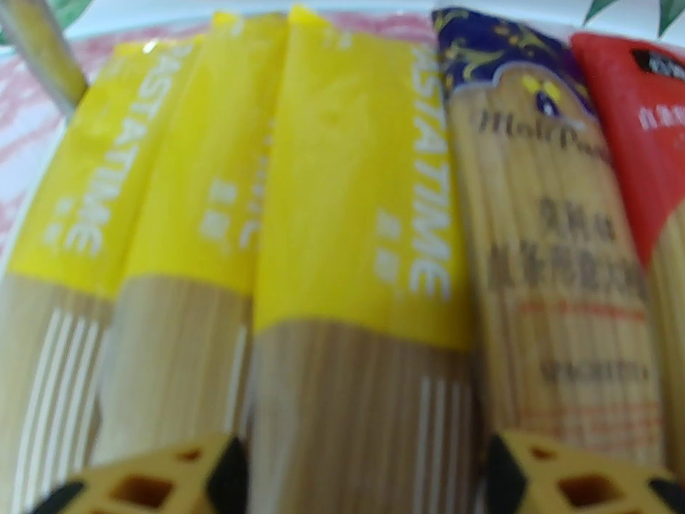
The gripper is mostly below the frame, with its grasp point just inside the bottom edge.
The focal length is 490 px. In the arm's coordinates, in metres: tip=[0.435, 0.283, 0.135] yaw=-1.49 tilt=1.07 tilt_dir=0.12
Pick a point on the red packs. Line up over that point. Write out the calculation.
Red packs: pixel (655, 161)
Where the gripper would land: (383, 475)
Gap right in the picture: about 0.112 m
Gap up in the picture: about 0.103 m
Picture right, in the arm's axes = (cos(yaw), sin(yaw)) = (cos(-1.49), sin(-1.49)) = (0.081, -0.997)
Picture up, in the arm's axes = (-sin(yaw), cos(yaw)) = (0.997, 0.081)
Move = gap right * picture right + gap up * picture up = 0.112 * (0.081, -0.997) + 0.103 * (0.997, 0.081) = (0.112, -0.103) m
New position = tip + move = (0.435, 0.283) + (0.112, -0.103) = (0.547, 0.180) m
Distance to move = sqrt(0.112^2 + (-0.103)^2) = 0.152 m
Lined up before the move (within 0.02 m)? 0.152 >= 0.02, so no
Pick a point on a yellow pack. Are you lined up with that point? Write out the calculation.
Yellow pack: pixel (359, 248)
Where the gripper would land: (383, 475)
Gap right in the picture: about -0.007 m
Gap up in the picture: about 0.066 m
Picture right, in the arm's axes = (cos(yaw), sin(yaw)) = (cos(-1.49), sin(-1.49)) = (0.081, -0.997)
Picture up, in the arm's axes = (-sin(yaw), cos(yaw)) = (0.997, 0.081)
Move = gap right * picture right + gap up * picture up = -0.007 * (0.081, -0.997) + 0.066 * (0.997, 0.081) = (0.065, 0.012) m
New position = tip + move = (0.435, 0.283) + (0.065, 0.012) = (0.500, 0.295) m
Distance to move = sqrt(0.065^2 + 0.012^2) = 0.066 m
Lined up (within 0.02 m)? 0.066 >= 0.02, so no
